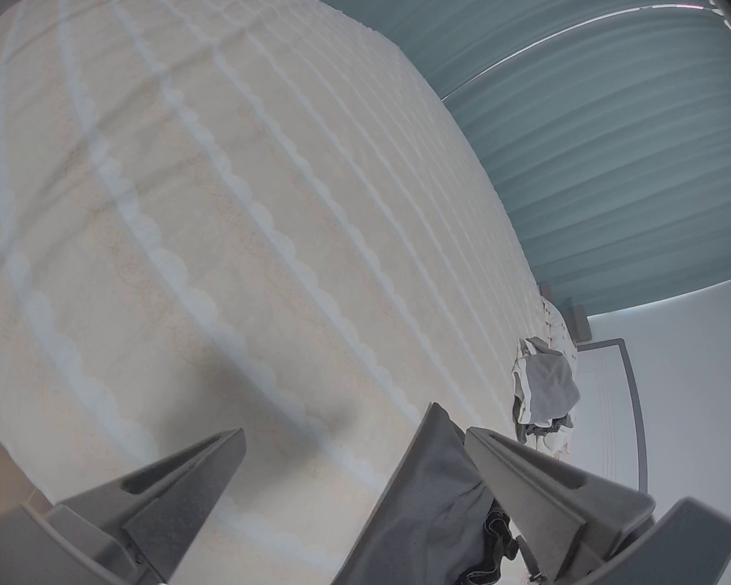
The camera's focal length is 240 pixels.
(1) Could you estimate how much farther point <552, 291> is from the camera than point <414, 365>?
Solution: The extra depth of point <552, 291> over point <414, 365> is 1237 mm.
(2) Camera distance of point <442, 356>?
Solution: In this image, the depth of point <442, 356> is roughly 290 mm.
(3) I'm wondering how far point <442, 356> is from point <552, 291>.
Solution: Between point <552, 291> and point <442, 356>, the distance is 1731 mm.
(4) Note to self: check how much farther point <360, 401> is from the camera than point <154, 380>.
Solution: With point <154, 380> set to zero depth, point <360, 401> sits at 92 mm.
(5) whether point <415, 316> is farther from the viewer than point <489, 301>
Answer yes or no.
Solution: No
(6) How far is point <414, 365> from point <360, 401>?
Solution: Going straight from point <414, 365> to point <360, 401> covers 83 mm.
